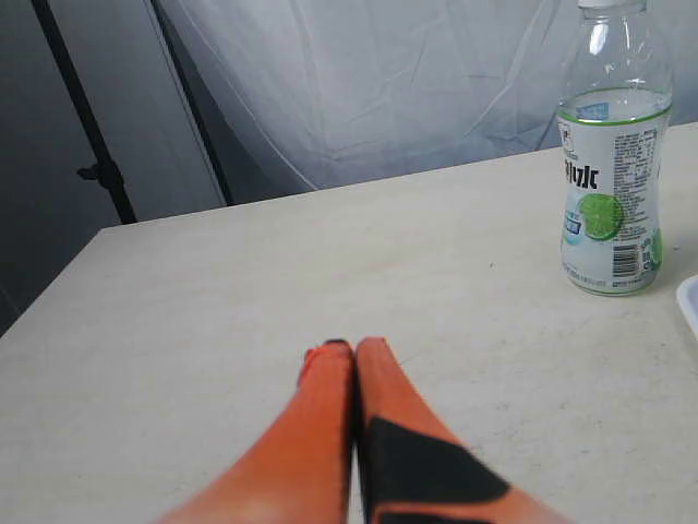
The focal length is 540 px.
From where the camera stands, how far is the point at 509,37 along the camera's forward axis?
0.725m

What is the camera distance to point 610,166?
0.370 m

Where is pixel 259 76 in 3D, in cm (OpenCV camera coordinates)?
(-12.9, -23.5, 78.9)

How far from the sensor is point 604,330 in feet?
1.307

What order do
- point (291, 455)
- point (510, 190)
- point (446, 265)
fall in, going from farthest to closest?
point (510, 190) → point (446, 265) → point (291, 455)

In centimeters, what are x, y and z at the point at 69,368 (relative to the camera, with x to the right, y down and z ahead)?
(-25.1, 11.8, 48.9)

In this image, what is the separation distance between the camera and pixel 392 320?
1.502ft

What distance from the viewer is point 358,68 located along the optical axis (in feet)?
2.493

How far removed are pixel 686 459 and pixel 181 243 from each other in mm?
562

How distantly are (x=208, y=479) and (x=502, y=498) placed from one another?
0.337 meters

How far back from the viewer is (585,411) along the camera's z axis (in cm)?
34.1

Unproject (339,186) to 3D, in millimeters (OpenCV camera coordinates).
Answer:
(-11, -80, 831)

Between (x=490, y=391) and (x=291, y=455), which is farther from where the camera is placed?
(x=490, y=391)

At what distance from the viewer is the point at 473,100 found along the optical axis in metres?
0.769

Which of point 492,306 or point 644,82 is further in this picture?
point 492,306

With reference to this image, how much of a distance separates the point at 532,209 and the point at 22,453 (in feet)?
1.677

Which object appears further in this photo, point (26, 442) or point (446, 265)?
point (446, 265)

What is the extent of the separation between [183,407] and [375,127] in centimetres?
51.3

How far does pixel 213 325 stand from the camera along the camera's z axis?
0.504 meters

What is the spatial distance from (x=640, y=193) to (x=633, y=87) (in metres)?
0.077

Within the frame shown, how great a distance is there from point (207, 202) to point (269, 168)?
0.177m

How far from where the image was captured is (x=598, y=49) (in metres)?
0.351

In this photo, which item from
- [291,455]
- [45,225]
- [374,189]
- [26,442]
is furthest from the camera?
[45,225]
